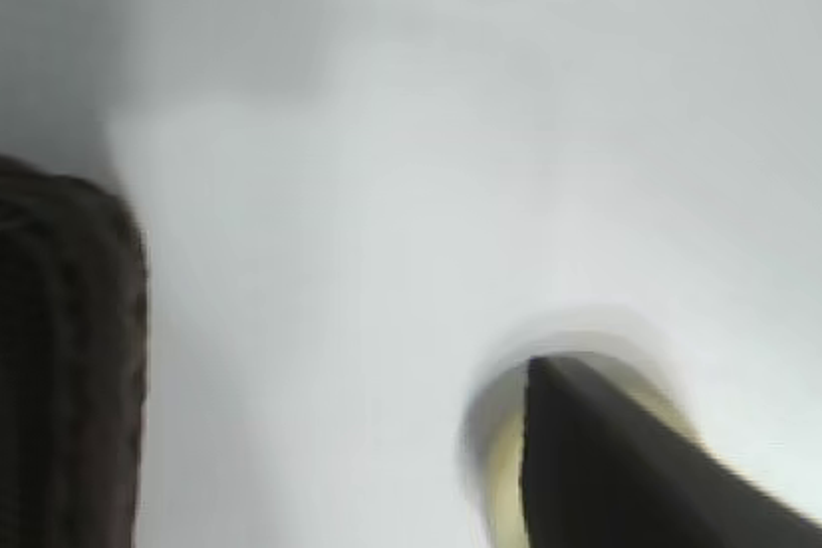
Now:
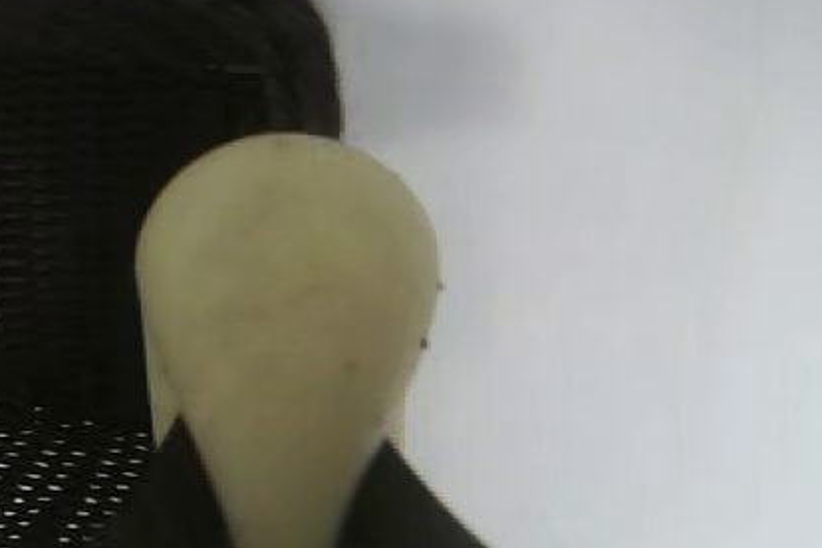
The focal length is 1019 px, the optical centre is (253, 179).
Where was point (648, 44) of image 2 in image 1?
[444, 198]
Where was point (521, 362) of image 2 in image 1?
[329, 492]
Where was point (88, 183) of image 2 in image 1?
out of view
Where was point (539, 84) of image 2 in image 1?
[345, 230]
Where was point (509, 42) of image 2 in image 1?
[318, 188]
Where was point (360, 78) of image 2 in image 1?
[177, 215]
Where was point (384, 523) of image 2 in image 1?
on the gripper
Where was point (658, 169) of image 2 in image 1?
[452, 316]
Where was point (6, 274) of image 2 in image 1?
out of view
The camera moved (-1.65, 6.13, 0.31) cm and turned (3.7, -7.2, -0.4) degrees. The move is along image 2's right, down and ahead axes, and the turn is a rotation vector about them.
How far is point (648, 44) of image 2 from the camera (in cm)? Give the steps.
Match in image 1: (444, 198)
Lens distortion: small
Without the rotation = (444, 198) rotated by (-3.7, 7.2, 0.4) degrees = (581, 268)
Disparity in y = 268 - 44 = 224 px
Pixels from centre = 268 - 179 = 89 px
Depth = (focal length * move down - pixels from centre * move ahead) / disparity = (1019 * 6.13 - 89 * 0.31) / 224 = (6246.47 - 27.59) / 224 = 6218.88 / 224 = 27.8 cm
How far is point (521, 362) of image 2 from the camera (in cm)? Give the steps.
Match in image 1: (329, 492)
Lens distortion: small
Without the rotation = (329, 492) rotated by (-3.7, 7.2, 0.4) degrees = (460, 573)
Disparity in y = 573 - 362 = 211 px
Pixels from centre = 573 - 179 = 394 px
Depth = (focal length * move down - pixels from centre * move ahead) / disparity = (1019 * 6.13 - 394 * 0.31) / 211 = (6246.47 - 122.14) / 211 = 6124.33 / 211 = 29.0 cm
